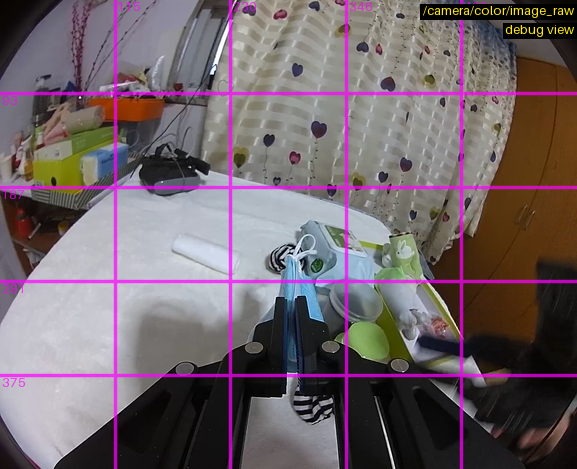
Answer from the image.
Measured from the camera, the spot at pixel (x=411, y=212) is 0.924 metres away.
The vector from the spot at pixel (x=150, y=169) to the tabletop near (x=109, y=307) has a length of 0.319 metres.
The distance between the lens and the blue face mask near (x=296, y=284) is 0.144 metres.
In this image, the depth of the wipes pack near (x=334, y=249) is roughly 0.313 metres.
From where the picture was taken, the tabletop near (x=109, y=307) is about 0.190 metres away.
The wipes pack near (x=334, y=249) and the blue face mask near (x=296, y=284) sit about 0.180 metres from each other.
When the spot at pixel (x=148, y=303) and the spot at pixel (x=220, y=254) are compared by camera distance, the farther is the spot at pixel (x=220, y=254).
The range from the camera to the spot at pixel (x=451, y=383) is 0.092 metres.
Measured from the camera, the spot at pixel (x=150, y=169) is 0.391 metres away.
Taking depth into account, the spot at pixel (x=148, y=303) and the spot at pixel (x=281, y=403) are 0.184 metres apart.
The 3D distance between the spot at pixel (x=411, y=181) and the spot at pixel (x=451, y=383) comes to 0.968 metres.
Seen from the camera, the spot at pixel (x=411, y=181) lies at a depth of 0.864 metres.
